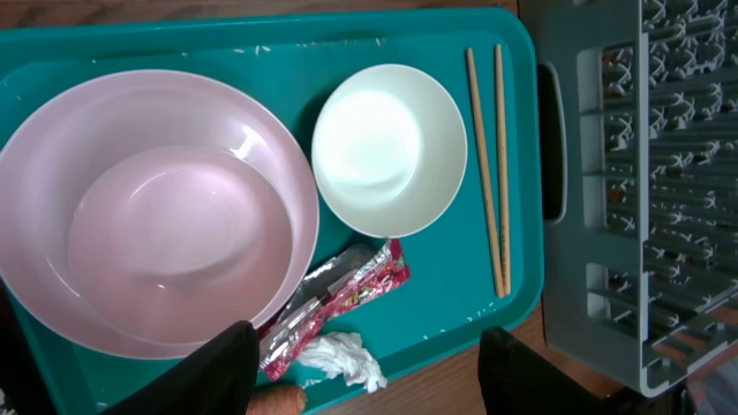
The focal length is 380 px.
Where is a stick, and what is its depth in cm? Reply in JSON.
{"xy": [469, 52], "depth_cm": 31.9}
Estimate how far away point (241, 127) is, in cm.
25.4
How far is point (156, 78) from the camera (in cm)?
22.6
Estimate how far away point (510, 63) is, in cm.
34.1
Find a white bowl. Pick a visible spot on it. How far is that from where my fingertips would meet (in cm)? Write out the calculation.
Where the fingertips would meet: pixel (366, 341), depth ≈ 9.5 cm
White bowl: pixel (390, 133), depth ≈ 30.5 cm
Forward = object depth - fingertip depth = 30.5 - 9.5 = 21.0 cm
Right of the fingertips ≈ 1.7 cm
Down from the fingertips ≈ -9.5 cm
Distance = sqrt(forward^2 + right^2 + down^2) = sqrt(21.0^2 + 1.7^2 + (-9.5)^2) = 23.1 cm
